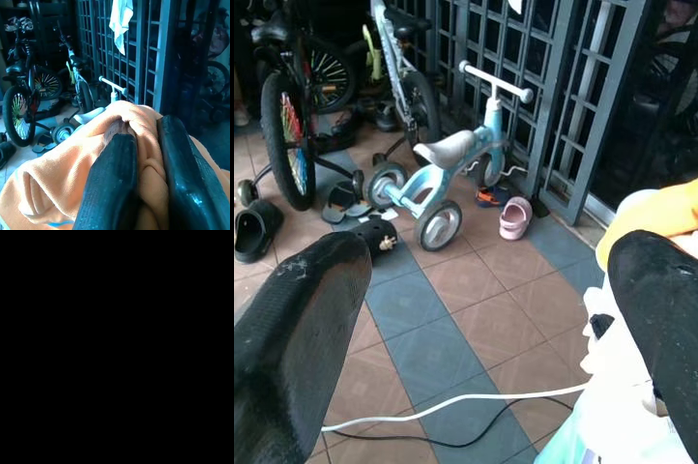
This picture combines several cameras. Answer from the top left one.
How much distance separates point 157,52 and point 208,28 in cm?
35.3

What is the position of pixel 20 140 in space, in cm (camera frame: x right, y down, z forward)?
(-59.1, 16.1, 128.1)

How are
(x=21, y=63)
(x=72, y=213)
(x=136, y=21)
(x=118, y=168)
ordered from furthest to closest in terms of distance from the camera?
1. (x=21, y=63)
2. (x=136, y=21)
3. (x=72, y=213)
4. (x=118, y=168)

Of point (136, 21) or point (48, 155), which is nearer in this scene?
point (48, 155)

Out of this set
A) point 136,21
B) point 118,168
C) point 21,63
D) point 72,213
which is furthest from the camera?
point 21,63

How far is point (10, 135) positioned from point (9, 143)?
8.02 inches

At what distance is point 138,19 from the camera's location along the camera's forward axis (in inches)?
41.63

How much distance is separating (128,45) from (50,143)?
33.37 inches

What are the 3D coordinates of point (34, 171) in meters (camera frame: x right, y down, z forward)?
(-0.040, 0.028, 0.101)

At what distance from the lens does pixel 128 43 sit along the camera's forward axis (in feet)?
3.987

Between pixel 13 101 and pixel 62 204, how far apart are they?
131.7 centimetres

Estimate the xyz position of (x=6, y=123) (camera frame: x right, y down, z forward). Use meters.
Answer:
(-0.626, 0.048, 1.183)

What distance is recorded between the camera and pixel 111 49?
1.518 m

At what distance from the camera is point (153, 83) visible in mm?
1132

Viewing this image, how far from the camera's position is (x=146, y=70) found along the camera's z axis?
3.728 feet

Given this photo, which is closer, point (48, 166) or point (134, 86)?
point (48, 166)

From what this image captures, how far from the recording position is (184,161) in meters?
0.062

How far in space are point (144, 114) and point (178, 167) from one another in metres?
0.038

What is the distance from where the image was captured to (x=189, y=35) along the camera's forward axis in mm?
1020

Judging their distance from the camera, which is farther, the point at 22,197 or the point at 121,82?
the point at 121,82

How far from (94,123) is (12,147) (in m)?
1.437

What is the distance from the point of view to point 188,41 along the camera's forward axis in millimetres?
1032

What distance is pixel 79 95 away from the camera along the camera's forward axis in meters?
1.515
